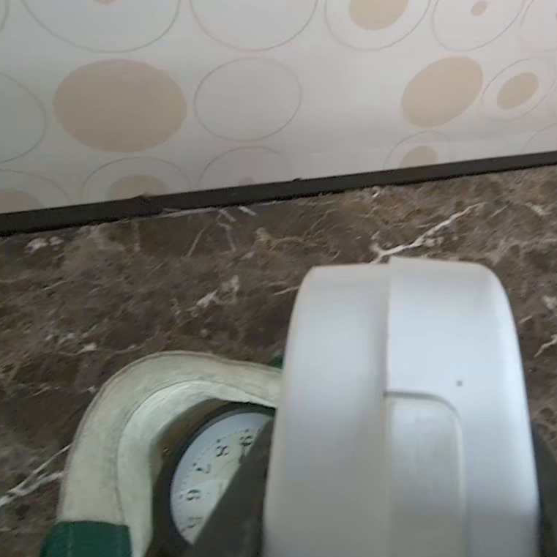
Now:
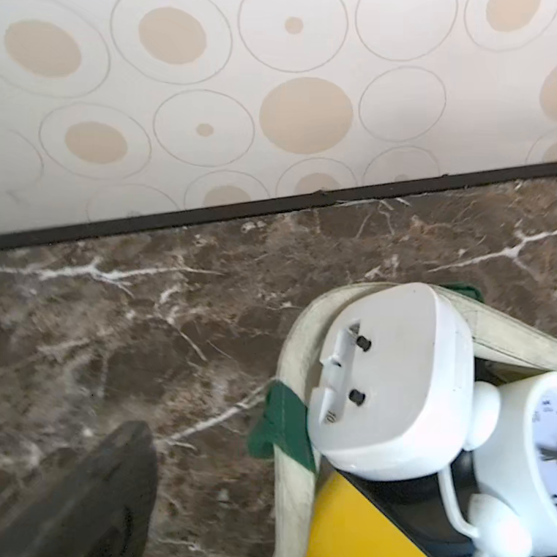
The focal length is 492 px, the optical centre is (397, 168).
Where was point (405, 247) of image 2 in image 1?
[248, 266]
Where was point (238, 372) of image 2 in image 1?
[12, 446]
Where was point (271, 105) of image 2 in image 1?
[71, 91]
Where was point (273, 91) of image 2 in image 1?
[74, 74]
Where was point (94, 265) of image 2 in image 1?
out of view
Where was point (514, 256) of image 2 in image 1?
hidden
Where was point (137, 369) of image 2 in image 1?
out of view
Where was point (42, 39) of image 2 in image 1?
out of view
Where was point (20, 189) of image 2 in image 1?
out of view
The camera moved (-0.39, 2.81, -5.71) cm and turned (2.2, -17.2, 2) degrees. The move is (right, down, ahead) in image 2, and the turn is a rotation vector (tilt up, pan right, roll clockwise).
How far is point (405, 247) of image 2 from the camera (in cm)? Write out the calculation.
Same point in image 1: (248, 266)
Lens distortion: small, but non-square pixels can throw off triangulation
Depth ~ 56.2 cm
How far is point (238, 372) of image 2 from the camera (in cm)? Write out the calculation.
Same point in image 1: (12, 446)
Lens distortion: small, but non-square pixels can throw off triangulation
Depth ~ 47.3 cm
